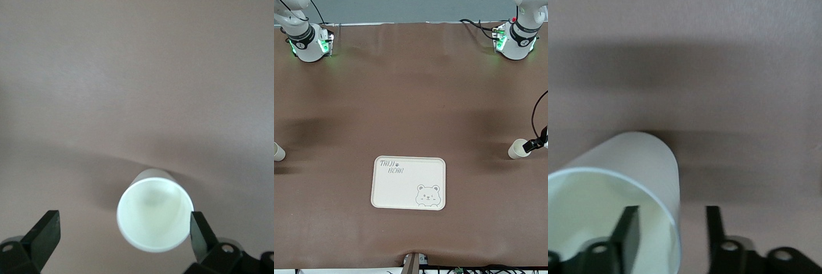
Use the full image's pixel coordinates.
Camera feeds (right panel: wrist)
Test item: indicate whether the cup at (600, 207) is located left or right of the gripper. Left.
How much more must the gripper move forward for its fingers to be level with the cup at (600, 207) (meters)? 0.025 m.
